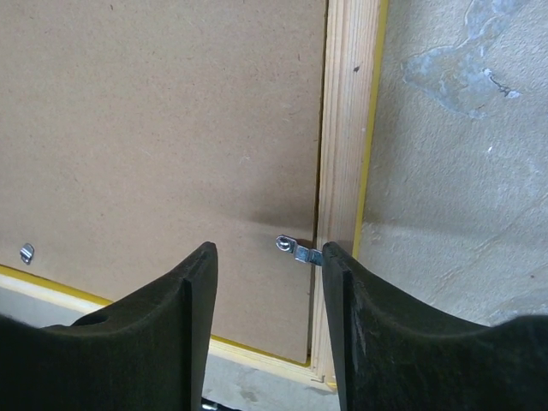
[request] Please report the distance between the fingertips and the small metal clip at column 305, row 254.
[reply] 19 millimetres.
